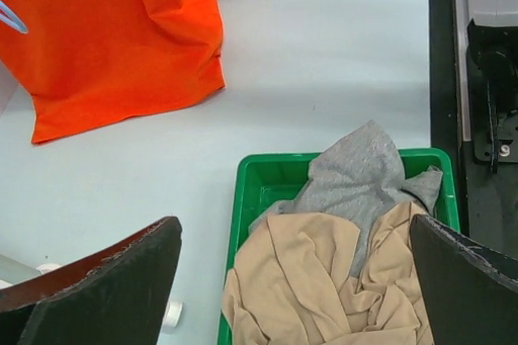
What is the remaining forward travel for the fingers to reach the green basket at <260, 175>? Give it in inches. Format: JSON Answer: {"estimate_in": 9.5}
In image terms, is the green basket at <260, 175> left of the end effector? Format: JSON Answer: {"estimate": true}
